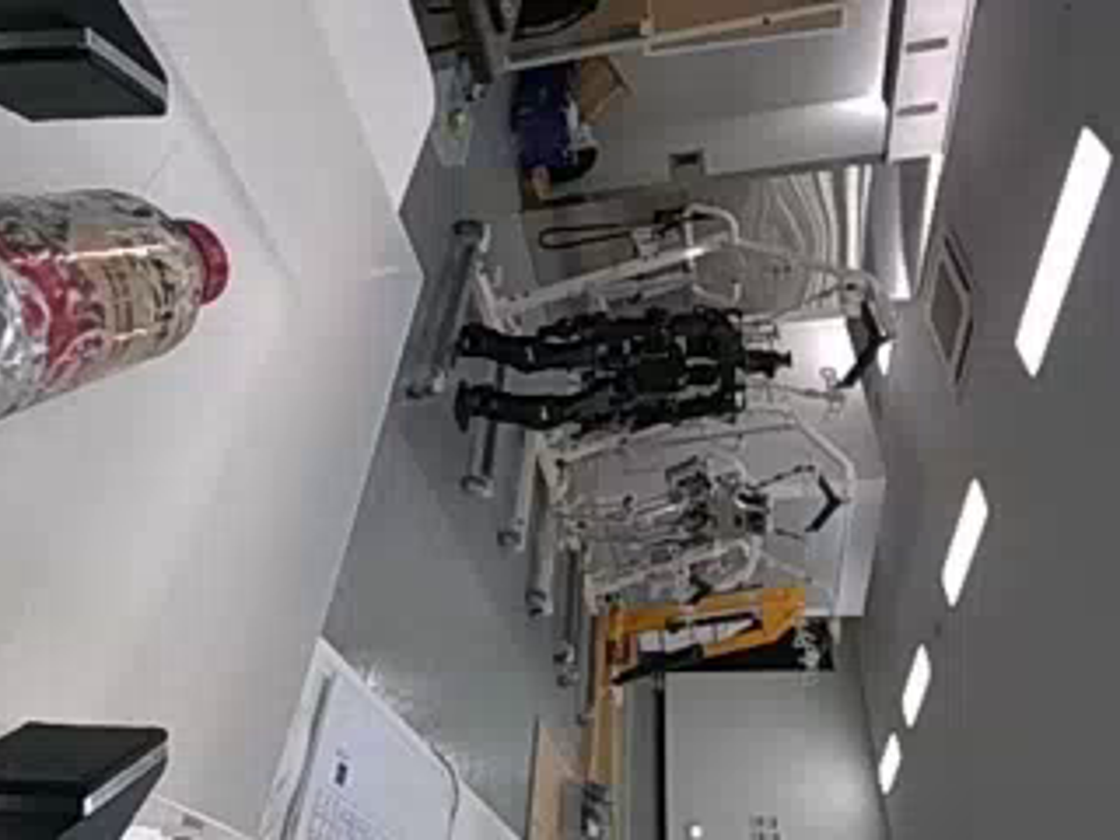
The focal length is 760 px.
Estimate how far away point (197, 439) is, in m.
0.400
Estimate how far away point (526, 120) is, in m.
4.883
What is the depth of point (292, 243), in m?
0.487
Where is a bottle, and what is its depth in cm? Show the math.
Position in the image: (68, 281)
Endpoints: (62, 192), (75, 388)
Apparent span = √((75 - 62)² + (388 - 192)²) = 196 px
Real span ≈ 6.4 cm
Depth = focal length · real span / apparent span = 760 · 6.4 / 196 = 24.8 cm
